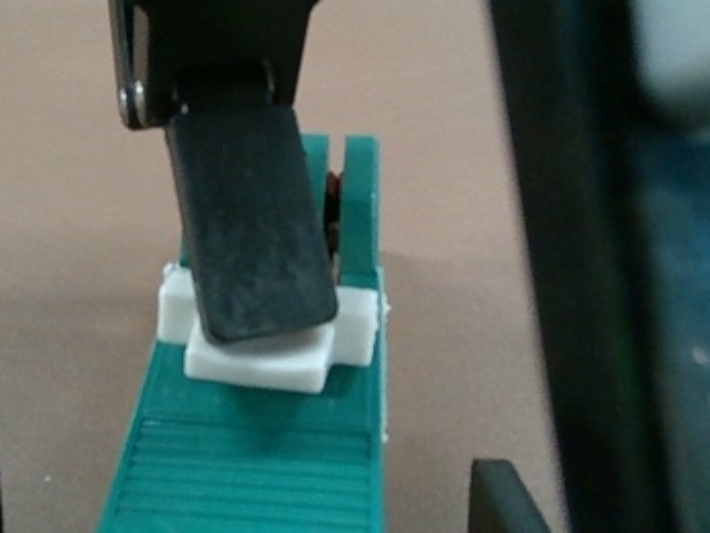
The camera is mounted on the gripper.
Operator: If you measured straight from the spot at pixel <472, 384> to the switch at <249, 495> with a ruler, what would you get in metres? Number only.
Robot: 0.078
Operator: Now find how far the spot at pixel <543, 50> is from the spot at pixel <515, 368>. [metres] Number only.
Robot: 0.132
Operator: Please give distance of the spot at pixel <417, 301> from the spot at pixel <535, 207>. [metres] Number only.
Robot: 0.138
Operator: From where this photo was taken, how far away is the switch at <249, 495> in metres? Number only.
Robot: 0.123
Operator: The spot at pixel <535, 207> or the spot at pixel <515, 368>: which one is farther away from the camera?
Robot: spot at pixel <515, 368>
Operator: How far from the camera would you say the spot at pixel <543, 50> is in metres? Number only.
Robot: 0.069
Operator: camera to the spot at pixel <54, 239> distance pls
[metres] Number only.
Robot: 0.224
